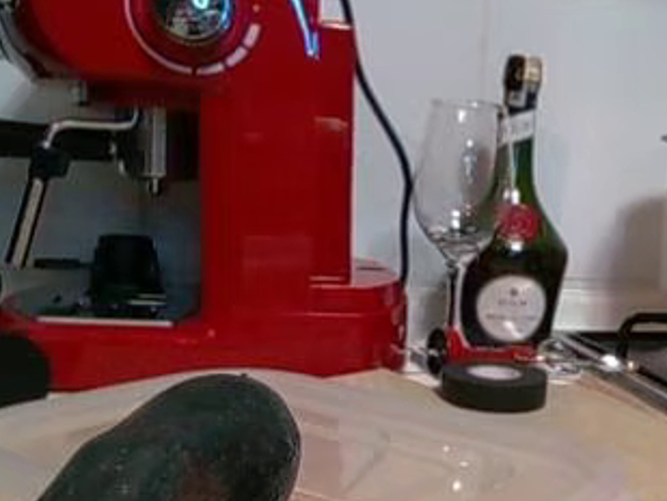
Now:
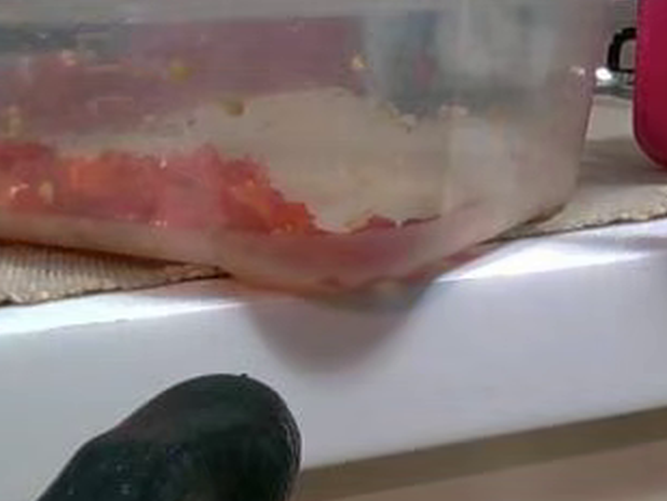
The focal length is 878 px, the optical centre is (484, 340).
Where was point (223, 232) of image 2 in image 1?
out of view
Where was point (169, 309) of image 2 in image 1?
out of view
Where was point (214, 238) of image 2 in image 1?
out of view
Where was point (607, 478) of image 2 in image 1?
out of view
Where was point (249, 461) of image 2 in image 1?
on the gripper
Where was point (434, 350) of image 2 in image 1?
out of view
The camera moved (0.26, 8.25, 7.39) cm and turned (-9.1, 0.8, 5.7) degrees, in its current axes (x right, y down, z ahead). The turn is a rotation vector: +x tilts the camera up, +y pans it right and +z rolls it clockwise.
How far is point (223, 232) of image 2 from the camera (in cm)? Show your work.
In image 1: out of view, so can't triangulate
Estimated depth ≈ 15.6 cm
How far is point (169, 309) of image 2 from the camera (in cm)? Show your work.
In image 1: out of view, so can't triangulate
Estimated depth ≈ 15.6 cm
